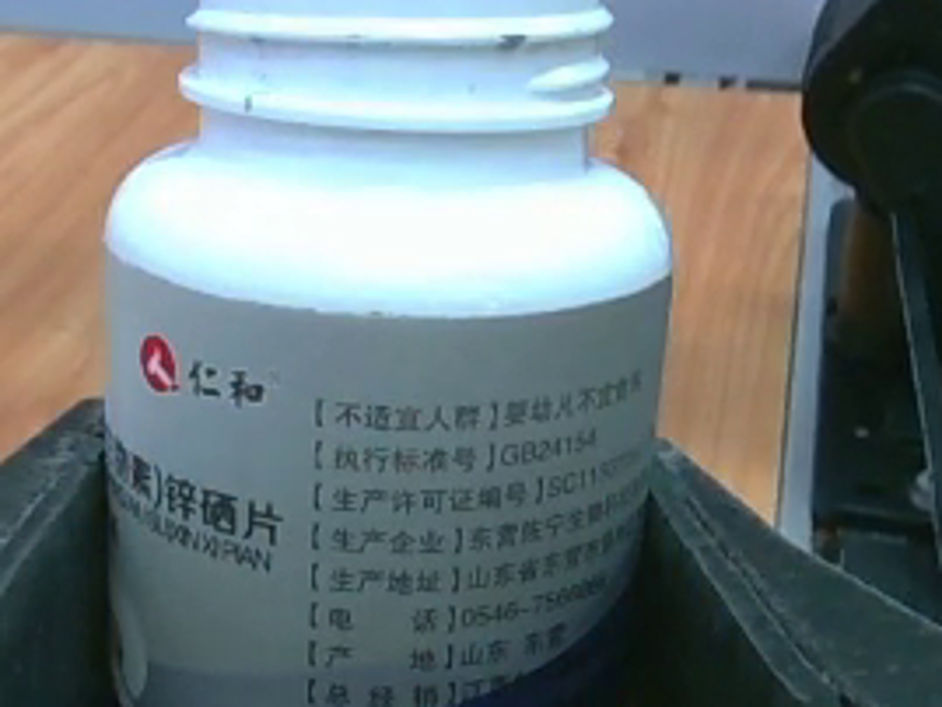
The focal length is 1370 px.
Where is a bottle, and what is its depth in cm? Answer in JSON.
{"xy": [390, 481], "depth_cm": 10.3}
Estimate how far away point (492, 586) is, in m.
0.11
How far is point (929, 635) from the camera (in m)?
0.09
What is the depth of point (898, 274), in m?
0.45
